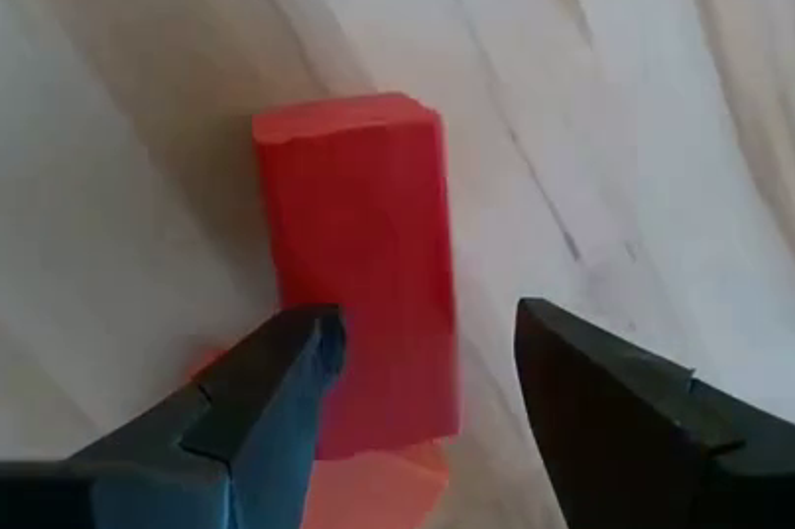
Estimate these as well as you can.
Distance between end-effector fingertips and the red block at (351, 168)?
I estimate 31mm.
